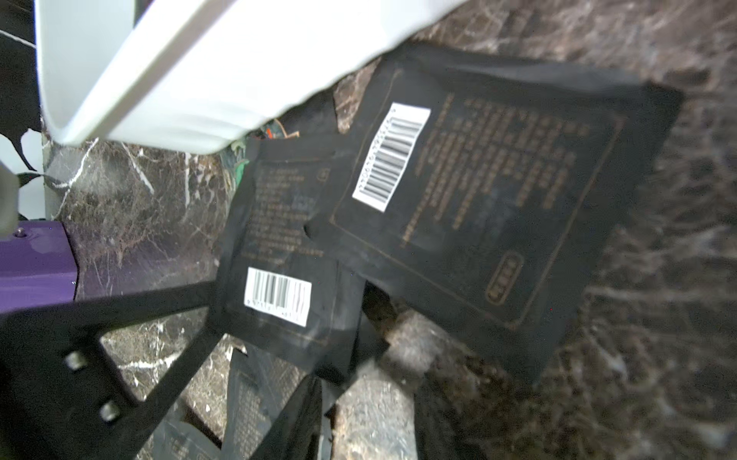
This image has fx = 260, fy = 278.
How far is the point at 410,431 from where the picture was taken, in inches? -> Estimated at 3.9in.
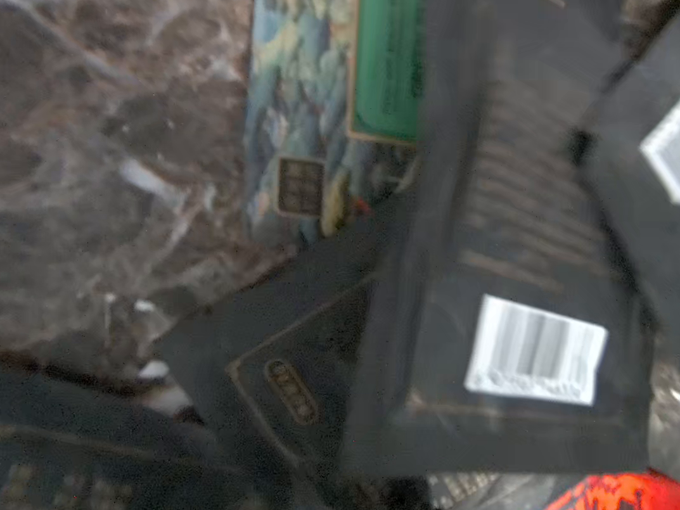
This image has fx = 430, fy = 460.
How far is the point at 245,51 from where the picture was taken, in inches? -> Estimated at 3.5in.
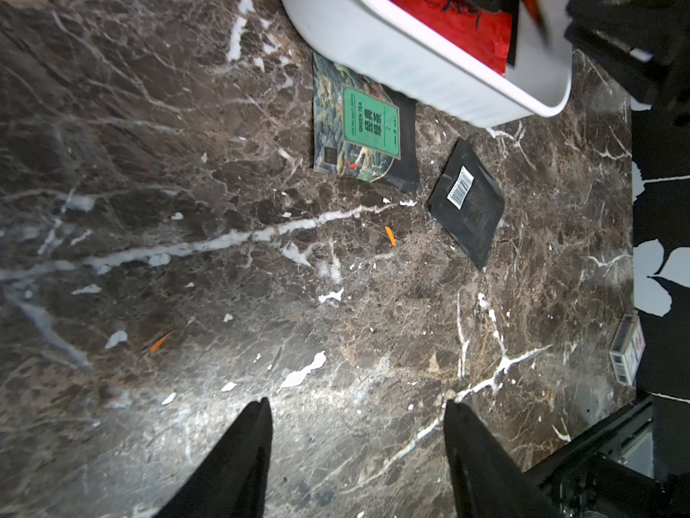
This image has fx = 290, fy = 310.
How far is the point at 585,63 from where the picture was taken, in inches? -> Estimated at 15.6in.
